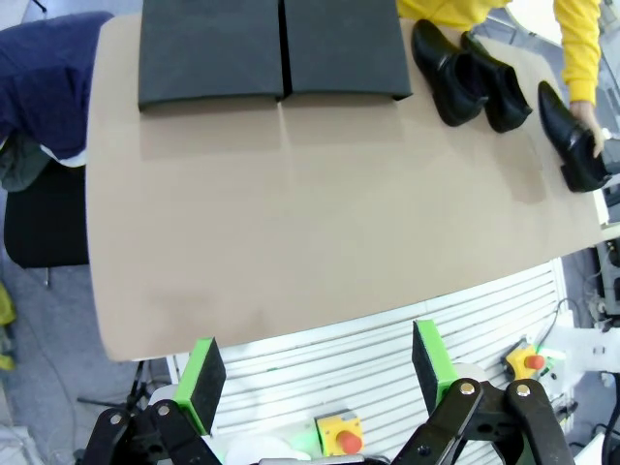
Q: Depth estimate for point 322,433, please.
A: 570 millimeters
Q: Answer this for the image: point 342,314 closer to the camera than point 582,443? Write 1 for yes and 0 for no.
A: 1
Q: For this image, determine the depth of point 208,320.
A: 470 millimeters
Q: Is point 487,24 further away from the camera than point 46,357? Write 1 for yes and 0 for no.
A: 1
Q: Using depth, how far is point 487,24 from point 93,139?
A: 2759 millimeters
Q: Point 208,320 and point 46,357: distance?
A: 1182 millimeters
